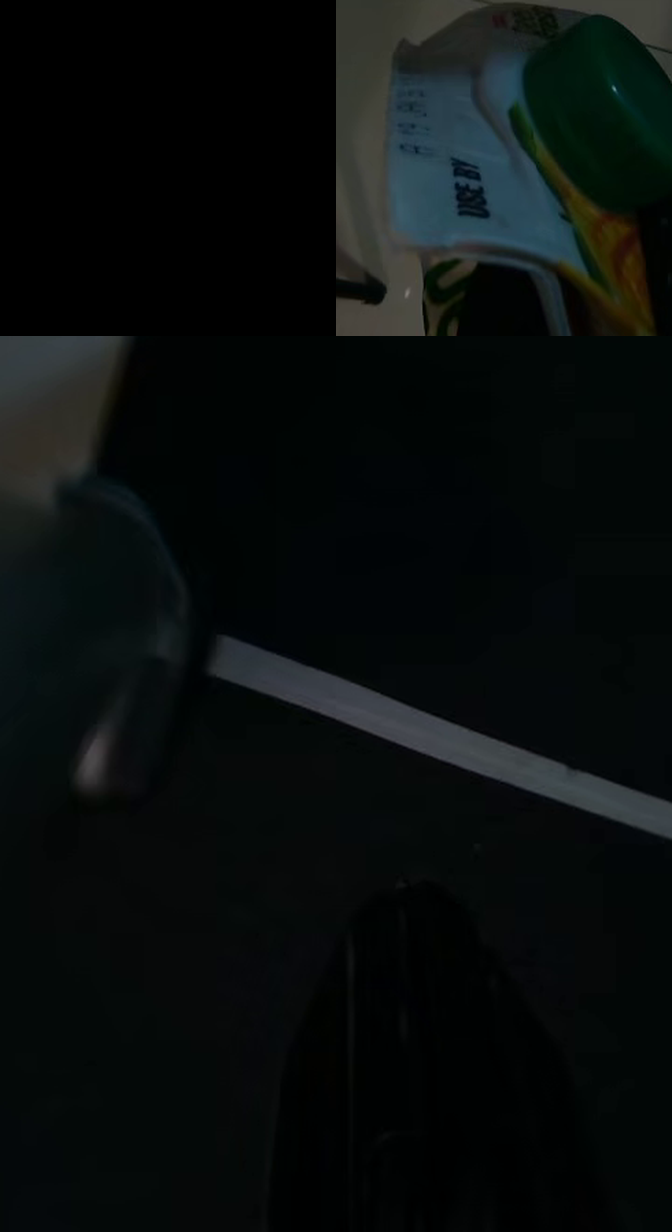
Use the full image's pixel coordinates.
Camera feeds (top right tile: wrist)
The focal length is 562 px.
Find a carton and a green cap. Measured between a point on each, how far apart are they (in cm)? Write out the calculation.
Carton: pixel (532, 202), depth ≈ 6.3 cm
Green cap: pixel (609, 111), depth ≈ 6.6 cm
Gap in the image plane ≈ 1.4 cm
Depth gap = 6.6 - 6.3 = 0.3 cm
Distance = sqrt(gap in the image plane^2 + depth gap^2) = sqrt(1.4^2 + 0.3^2) = 1.4 cm
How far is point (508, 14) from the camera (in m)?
0.111
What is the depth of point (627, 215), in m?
0.074
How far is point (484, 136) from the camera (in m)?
0.067
